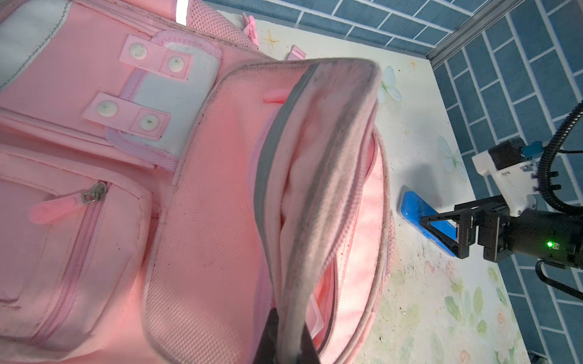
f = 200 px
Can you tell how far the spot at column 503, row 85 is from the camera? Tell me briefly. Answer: Estimated at 46.7 cm.
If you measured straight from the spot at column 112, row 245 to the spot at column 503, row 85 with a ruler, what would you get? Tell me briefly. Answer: Somewhere around 75.5 cm.
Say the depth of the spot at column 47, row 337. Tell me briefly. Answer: 13.0 cm or so.
